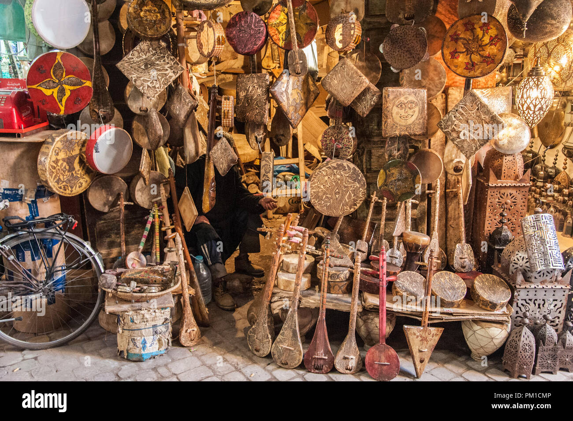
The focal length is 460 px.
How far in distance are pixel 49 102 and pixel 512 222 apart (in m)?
4.26

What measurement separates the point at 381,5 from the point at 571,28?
1911mm

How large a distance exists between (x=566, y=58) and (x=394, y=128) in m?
2.01

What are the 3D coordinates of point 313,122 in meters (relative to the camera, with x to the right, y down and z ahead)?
(0.48, -1.57, 8.23)

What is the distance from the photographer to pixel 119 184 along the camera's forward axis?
4.46m

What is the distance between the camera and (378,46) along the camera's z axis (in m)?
4.23

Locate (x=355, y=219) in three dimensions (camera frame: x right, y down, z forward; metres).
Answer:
(0.71, 0.09, 4.69)

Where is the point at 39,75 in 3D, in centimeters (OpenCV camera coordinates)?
(-212, -116, 396)

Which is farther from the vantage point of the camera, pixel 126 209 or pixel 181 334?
pixel 126 209

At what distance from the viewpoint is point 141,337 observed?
12.1 ft

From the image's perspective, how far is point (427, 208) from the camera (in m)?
4.59

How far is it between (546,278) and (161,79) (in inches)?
142

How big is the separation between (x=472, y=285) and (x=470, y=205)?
0.99 m

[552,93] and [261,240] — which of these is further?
[261,240]

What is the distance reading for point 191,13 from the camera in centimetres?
470

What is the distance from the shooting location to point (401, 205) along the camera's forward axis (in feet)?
13.7

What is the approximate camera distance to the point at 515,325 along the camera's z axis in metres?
3.67

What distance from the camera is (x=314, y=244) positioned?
14.9 ft

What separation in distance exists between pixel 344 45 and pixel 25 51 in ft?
10.1

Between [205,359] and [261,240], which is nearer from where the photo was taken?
[205,359]

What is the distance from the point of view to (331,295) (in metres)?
3.90
